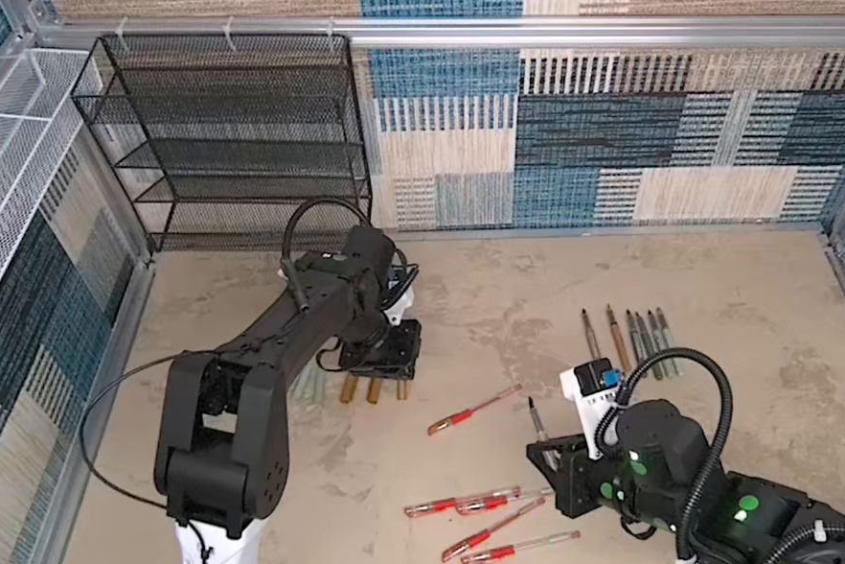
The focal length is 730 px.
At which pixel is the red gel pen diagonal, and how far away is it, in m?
(478, 537), 0.897 m
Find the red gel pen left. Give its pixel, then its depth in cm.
(458, 506), 92.1 cm
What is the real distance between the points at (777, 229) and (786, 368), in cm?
31.2
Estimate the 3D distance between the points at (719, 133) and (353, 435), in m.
0.716
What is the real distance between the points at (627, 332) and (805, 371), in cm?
25.8
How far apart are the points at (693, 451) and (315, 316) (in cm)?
35.8
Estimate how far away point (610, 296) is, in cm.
114.2
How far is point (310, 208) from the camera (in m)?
0.920
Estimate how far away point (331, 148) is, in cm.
114.1
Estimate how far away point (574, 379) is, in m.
0.720
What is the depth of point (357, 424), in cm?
100.2
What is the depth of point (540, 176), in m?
1.185
